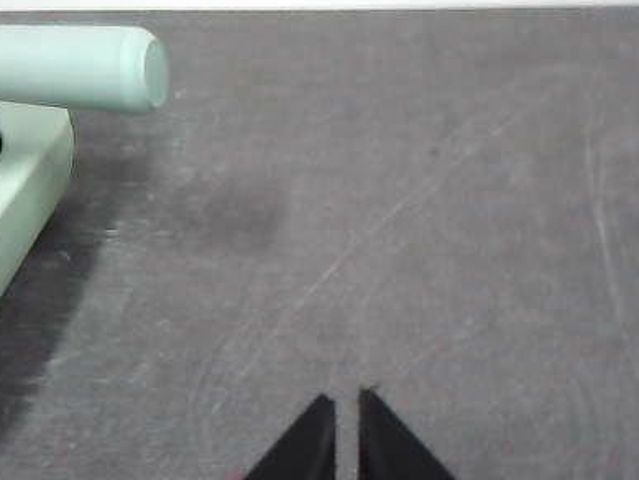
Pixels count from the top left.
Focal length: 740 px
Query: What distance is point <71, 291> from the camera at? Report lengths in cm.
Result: I'd say 33.9 centimeters.
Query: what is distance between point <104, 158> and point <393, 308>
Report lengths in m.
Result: roughly 0.214 meters
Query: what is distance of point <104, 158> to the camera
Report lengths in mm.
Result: Somewhere near 445 millimeters.
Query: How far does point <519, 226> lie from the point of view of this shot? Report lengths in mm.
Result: Depth: 383 millimeters.
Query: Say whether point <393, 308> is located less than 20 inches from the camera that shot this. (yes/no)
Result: yes
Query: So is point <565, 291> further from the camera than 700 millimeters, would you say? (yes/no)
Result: no
